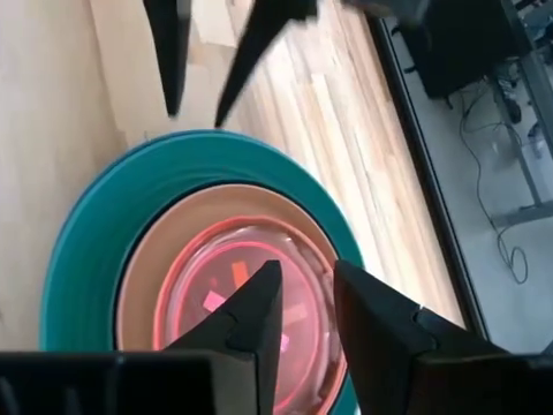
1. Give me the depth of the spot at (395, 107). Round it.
53 cm
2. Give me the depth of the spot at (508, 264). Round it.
244 cm
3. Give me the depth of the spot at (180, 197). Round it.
24 cm
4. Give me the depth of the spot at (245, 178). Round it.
29 cm
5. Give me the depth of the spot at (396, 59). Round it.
53 cm
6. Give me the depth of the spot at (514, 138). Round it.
263 cm
